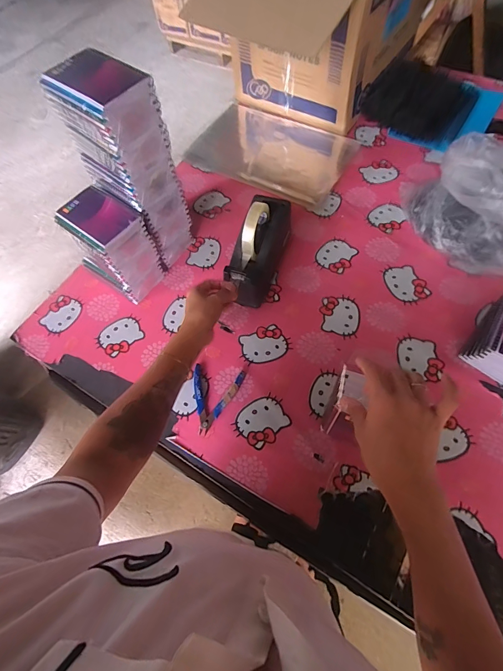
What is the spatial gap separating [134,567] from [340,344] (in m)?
0.483

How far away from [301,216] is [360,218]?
12.8 centimetres

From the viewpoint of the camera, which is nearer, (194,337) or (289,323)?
(194,337)

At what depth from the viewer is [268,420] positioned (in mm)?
583

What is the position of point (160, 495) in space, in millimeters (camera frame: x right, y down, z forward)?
(-360, 635, 1384)

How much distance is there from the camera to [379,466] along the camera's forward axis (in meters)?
0.333

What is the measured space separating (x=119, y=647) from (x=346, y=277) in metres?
0.641

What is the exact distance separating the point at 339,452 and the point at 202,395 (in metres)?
0.242

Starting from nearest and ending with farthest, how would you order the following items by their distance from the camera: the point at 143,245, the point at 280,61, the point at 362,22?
1. the point at 143,245
2. the point at 362,22
3. the point at 280,61

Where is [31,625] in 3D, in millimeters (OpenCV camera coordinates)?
(-115, 152, 183)

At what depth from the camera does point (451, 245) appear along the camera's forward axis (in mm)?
671

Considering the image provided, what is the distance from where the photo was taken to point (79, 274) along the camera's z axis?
740 millimetres

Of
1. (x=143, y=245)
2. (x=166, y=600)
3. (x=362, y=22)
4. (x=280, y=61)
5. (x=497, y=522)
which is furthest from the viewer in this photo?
(x=280, y=61)

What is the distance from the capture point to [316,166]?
0.967 metres

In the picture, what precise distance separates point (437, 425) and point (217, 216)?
63.8 centimetres

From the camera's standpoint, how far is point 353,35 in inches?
27.88

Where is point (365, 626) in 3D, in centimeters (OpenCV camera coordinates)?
(38.5, 98.2, 117.8)

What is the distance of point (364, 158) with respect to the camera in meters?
0.856

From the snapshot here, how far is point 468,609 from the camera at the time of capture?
0.978 feet

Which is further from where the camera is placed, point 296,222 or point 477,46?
point 477,46

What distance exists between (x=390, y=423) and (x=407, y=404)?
0.029 metres

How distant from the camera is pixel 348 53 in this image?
0.738 m
